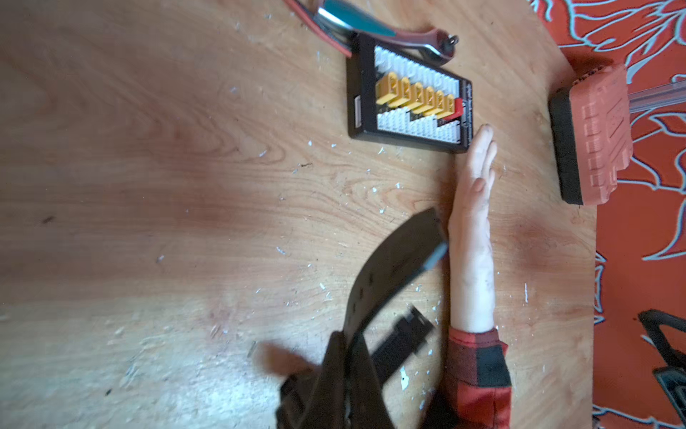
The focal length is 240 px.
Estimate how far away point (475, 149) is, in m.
0.230
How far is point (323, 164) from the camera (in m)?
0.173
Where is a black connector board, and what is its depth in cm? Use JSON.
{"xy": [377, 122], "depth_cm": 17.7}
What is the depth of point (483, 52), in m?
0.296
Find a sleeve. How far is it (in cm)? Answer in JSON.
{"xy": [470, 403], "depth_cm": 21.5}
